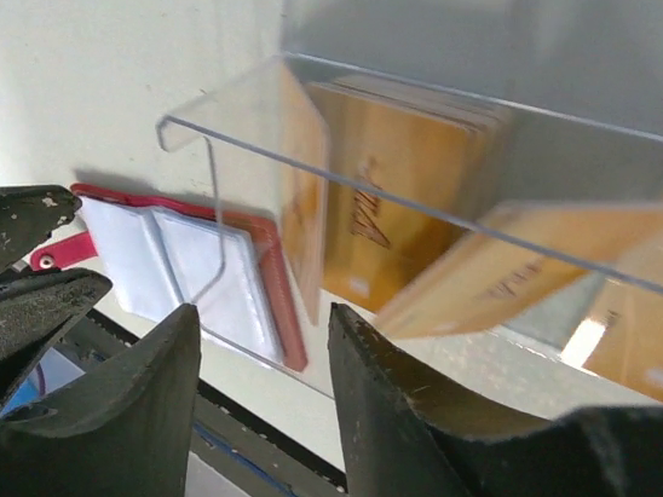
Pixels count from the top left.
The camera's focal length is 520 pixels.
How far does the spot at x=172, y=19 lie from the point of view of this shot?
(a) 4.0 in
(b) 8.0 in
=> b
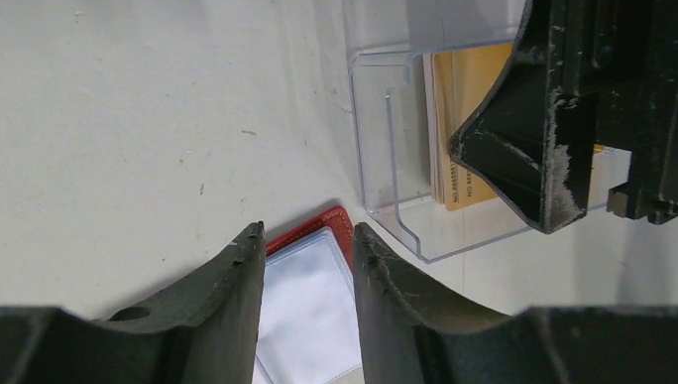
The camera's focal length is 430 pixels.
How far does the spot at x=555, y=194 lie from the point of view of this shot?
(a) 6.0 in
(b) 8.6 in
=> a
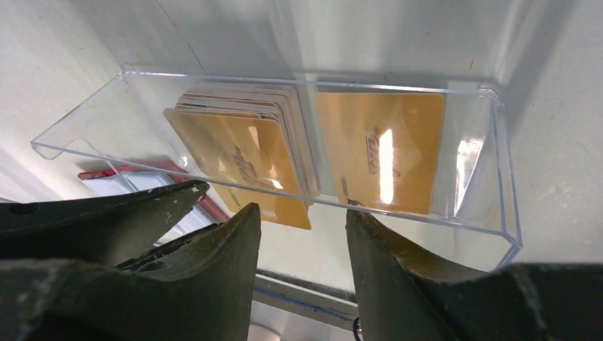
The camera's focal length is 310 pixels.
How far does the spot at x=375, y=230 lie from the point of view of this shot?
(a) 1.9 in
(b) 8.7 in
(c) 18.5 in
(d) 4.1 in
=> d
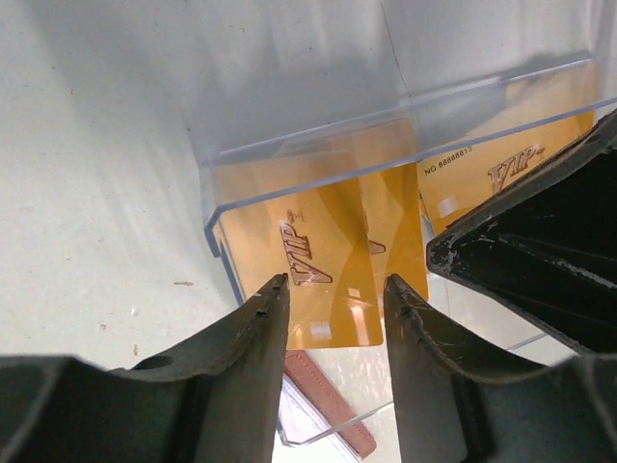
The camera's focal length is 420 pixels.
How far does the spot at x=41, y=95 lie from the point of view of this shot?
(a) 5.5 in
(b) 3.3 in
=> a
